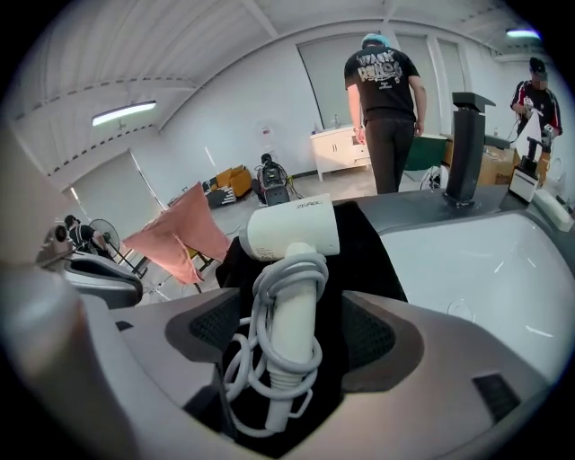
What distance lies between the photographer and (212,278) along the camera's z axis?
1.25 metres

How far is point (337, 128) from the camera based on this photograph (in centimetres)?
200.0

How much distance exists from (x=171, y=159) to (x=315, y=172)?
4.22m

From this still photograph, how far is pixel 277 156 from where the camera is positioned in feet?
8.12

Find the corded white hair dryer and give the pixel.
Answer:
[289,270]

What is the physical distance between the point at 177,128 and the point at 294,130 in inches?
124.46

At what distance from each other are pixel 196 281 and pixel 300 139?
2.69m

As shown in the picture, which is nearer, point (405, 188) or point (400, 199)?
point (400, 199)

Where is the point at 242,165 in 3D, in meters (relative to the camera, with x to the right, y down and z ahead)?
(-1.074, -1.376, 2.916)

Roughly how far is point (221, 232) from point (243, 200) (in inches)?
72.01

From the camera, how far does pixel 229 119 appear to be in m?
2.31

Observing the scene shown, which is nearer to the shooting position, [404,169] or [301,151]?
[404,169]

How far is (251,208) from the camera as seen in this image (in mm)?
2331

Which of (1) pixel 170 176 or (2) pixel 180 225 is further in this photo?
(1) pixel 170 176

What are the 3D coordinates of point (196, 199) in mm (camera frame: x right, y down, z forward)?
(-605, -166, 788)

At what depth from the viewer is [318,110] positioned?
6.454 ft

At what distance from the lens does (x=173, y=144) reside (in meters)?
2.82

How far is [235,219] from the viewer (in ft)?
7.29
